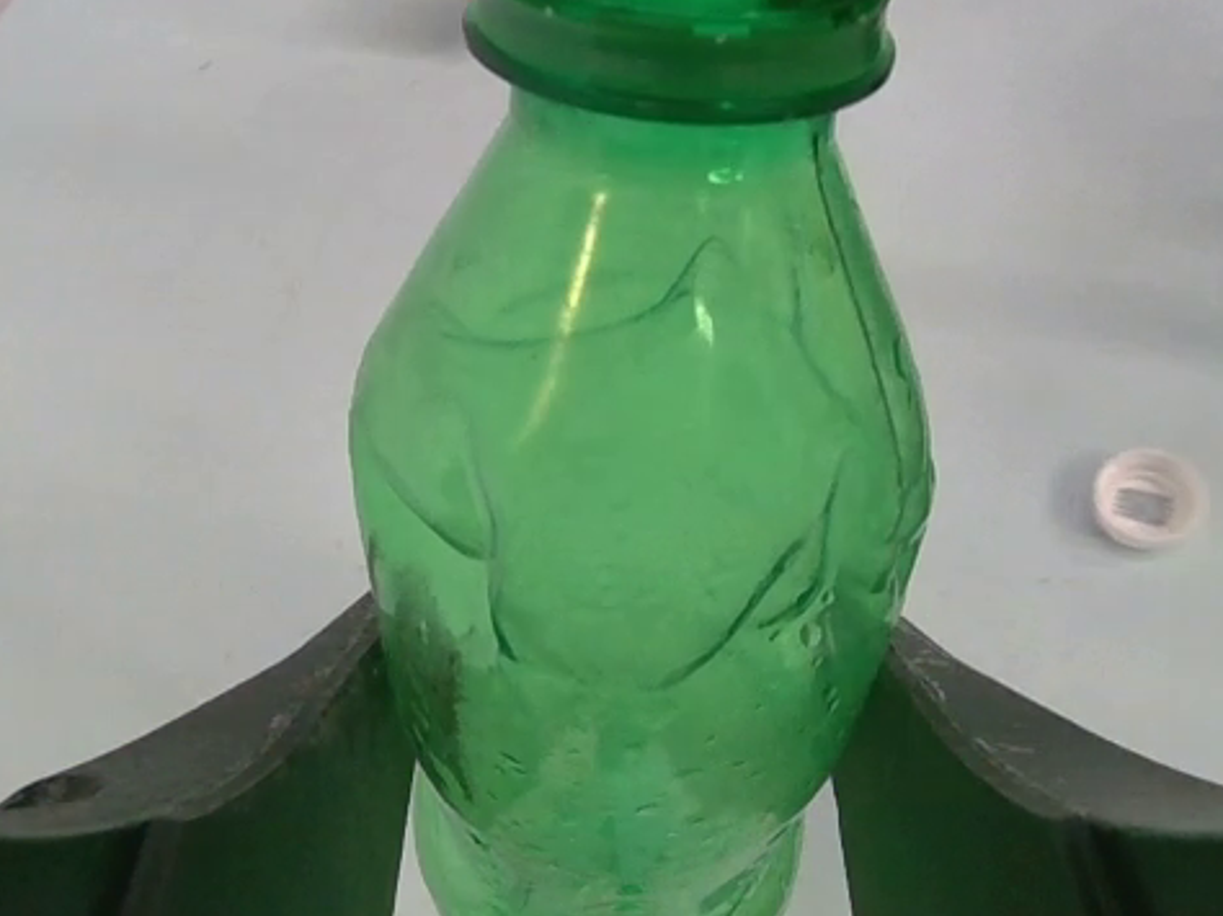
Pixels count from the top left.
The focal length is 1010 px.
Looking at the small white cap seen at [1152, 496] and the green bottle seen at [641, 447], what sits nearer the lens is the green bottle.
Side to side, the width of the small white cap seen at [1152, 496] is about 3 cm.
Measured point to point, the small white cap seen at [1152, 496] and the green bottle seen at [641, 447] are 28 cm apart.
